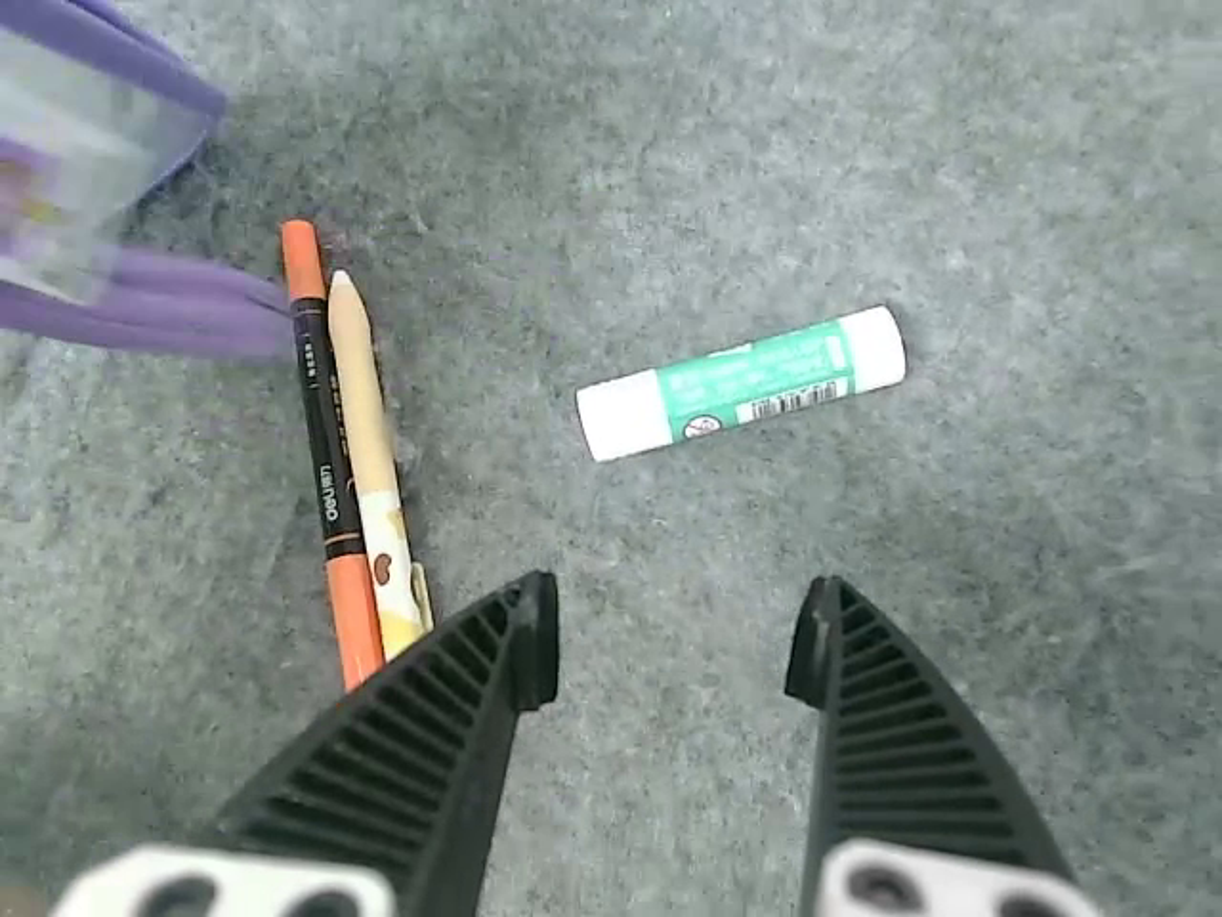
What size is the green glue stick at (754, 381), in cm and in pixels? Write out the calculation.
Real span: about 8.4 cm
Endpoints: (583, 429), (901, 341)
Span in pixels = sqrt((901 - 583)^2 + (429 - 341)^2) = 330 px
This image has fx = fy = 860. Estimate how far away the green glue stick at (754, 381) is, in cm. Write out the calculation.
Depth = focal length * real span / span in pixels = 860 * 8.4 / 330 = 21.9 cm
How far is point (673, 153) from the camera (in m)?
0.255
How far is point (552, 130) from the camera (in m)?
0.262
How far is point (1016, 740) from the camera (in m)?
0.209
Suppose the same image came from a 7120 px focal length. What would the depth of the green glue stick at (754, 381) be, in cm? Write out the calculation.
Depth = focal length * real span / span in pixels = 7120 * 8.4 / 330 = 181.2 cm
